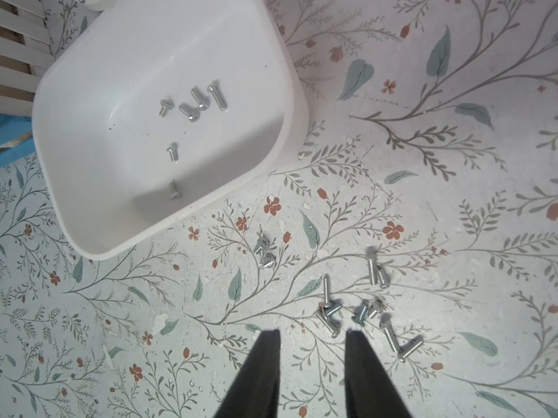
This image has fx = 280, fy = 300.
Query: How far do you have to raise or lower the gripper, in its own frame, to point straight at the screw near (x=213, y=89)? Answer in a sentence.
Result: Shift 5.1 cm up.
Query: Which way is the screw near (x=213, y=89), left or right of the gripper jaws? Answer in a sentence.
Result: I'm going with left.
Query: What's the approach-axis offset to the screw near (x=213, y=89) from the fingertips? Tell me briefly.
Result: 20.4 cm ahead.
